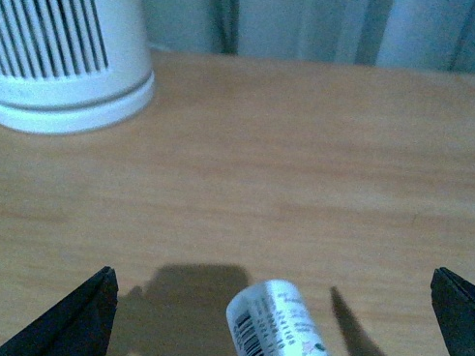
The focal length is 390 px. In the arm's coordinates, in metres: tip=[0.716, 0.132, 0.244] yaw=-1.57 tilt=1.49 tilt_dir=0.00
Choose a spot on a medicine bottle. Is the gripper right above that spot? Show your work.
Medicine bottle: at (280, 353)
Where the gripper would land: (265, 352)
Gap right in the picture ≈ 0.005 m
Gap up in the picture ≈ -0.001 m
Picture right, in the arm's axes = (cos(yaw), sin(yaw)) = (cos(-1.57), sin(-1.57)) = (0.001, -1.000)
Picture up, in the arm's axes = (-sin(yaw), cos(yaw)) = (1.000, 0.001)
Move = gap right × picture right + gap up × picture up = 0.005 × (0.001, -1.000) + (-0.001) × (1.000, 0.001) = (-0.001, -0.005) m
Target = tip + move = (0.716, 0.132) + (-0.001, -0.005) = (0.715, 0.127) m
Distance to move = √((-0.001)² + (-0.005)²) = 0.005 m
Lined up (within 0.02 m)? 0.005 < 0.02, so yes
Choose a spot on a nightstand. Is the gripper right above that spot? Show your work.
Nightstand: at (337, 153)
Where the gripper would land: (265, 352)
Gap right in the picture ≈ 0.055 m
Gap up in the picture ≈ 0.153 m
Picture right, in the arm's axes = (cos(yaw), sin(yaw)) = (cos(-1.57), sin(-1.57)) = (0.001, -1.000)
Picture up, in the arm's axes = (-sin(yaw), cos(yaw)) = (1.000, 0.001)
Move = gap right × picture right + gap up × picture up = 0.055 × (0.001, -1.000) + 0.153 × (1.000, 0.001) = (0.153, -0.055) m
Target = tip + move = (0.716, 0.132) + (0.153, -0.055) = (0.869, 0.077) m
Distance to move = √(0.153² + (-0.055)²) = 0.163 m
Lined up (within 0.02 m)? 0.163 ≥ 0.02, so no
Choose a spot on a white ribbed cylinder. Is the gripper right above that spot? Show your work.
White ribbed cylinder: at (50, 37)
Where the gripper would land: (265, 352)
Gap right in the picture ≈ -0.119 m
Gap up in the picture ≈ 0.167 m
Picture right, in the arm's axes = (cos(yaw), sin(yaw)) = (cos(-1.57), sin(-1.57)) = (0.001, -1.000)
Picture up, in the arm's axes = (-sin(yaw), cos(yaw)) = (1.000, 0.001)
Move = gap right × picture right + gap up × picture up = -0.119 × (0.001, -1.000) + 0.167 × (1.000, 0.001) = (0.167, 0.119) m
Target = tip + move = (0.716, 0.132) + (0.167, 0.119) = (0.883, 0.251) m
Distance to move = √(0.167² + 0.119²) = 0.205 m
Lined up (within 0.02 m)? 0.205 ≥ 0.02, so no
